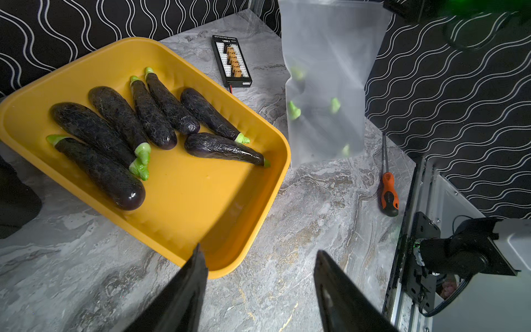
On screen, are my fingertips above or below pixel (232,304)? above
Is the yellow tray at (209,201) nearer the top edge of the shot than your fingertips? yes
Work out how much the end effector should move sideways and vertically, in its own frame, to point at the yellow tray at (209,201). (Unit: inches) left 3.6, down 4.8
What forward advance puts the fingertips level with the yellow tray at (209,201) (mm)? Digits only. 193
